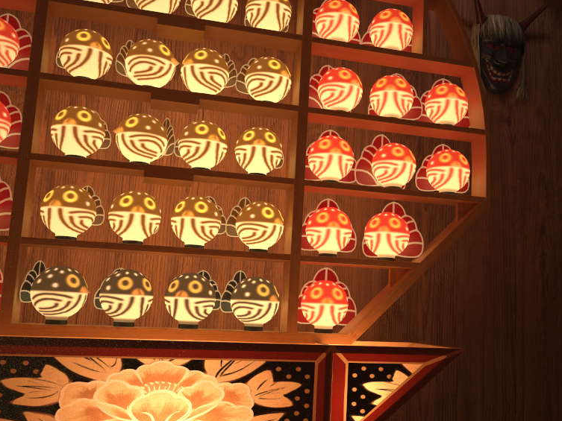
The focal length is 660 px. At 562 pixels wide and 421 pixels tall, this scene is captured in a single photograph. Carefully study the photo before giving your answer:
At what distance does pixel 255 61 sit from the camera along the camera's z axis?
1970 millimetres

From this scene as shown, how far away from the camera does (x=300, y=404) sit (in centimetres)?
170

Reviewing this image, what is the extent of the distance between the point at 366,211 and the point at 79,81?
1.21m

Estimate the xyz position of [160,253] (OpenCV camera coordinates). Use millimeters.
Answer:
(-328, 119, 1861)

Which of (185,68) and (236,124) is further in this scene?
(236,124)

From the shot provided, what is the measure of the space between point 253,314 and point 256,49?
3.94 feet

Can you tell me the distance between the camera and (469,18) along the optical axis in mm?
2817

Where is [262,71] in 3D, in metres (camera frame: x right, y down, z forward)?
(-0.05, -0.40, 1.94)

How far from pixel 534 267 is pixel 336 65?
3.90 ft

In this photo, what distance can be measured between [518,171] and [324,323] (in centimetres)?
134

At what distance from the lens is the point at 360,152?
2.63 meters

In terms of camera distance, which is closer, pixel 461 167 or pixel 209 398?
pixel 209 398

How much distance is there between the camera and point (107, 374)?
1.63 metres

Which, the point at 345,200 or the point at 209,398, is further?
the point at 345,200

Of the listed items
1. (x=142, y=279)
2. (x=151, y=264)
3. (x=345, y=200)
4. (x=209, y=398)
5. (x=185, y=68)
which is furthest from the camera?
(x=345, y=200)

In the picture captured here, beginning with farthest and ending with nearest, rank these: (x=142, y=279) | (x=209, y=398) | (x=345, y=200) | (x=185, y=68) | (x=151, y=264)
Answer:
(x=345, y=200) → (x=151, y=264) → (x=185, y=68) → (x=142, y=279) → (x=209, y=398)

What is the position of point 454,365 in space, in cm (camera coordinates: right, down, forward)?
(69, 62, 258)

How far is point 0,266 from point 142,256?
46 cm

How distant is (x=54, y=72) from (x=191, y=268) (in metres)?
0.85

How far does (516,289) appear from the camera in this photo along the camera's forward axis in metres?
2.68

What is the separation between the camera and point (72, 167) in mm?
1859

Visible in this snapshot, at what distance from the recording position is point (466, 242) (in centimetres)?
267

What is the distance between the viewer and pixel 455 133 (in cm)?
206
